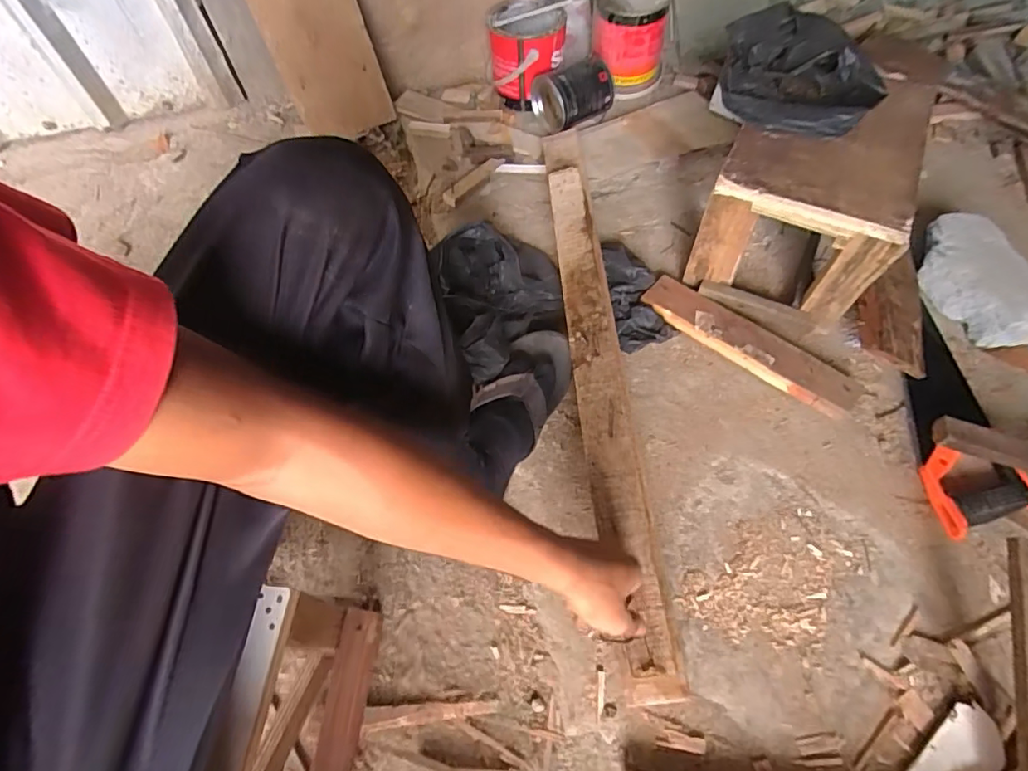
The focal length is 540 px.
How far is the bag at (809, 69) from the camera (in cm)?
72.9
